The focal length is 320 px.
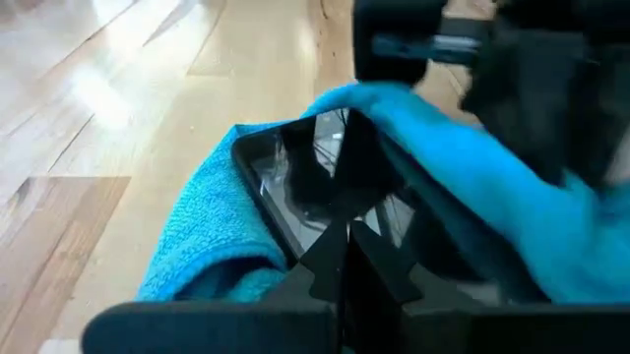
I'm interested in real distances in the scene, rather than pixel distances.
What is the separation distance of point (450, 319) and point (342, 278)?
33mm

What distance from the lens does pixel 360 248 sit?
0.084 metres

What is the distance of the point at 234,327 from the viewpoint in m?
0.035

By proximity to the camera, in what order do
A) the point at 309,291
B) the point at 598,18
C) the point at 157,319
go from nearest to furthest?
1. the point at 157,319
2. the point at 309,291
3. the point at 598,18

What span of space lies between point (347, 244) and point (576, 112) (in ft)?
0.317

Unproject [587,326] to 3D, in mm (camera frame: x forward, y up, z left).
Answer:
(35, -16, -30)

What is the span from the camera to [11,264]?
0.165m

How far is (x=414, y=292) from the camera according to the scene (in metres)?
0.061

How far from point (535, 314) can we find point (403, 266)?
38 millimetres

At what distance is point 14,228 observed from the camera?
0.589 feet

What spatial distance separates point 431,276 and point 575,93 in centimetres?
9.5

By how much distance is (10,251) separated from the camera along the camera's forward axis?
170 millimetres

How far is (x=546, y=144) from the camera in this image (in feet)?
0.381

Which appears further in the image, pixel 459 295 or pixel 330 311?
pixel 459 295

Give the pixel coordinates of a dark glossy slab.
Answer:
[296, 187]

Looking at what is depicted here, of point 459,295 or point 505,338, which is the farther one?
point 459,295

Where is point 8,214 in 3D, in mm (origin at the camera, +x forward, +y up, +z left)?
(185, -20, 182)

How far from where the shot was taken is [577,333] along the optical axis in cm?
3.5
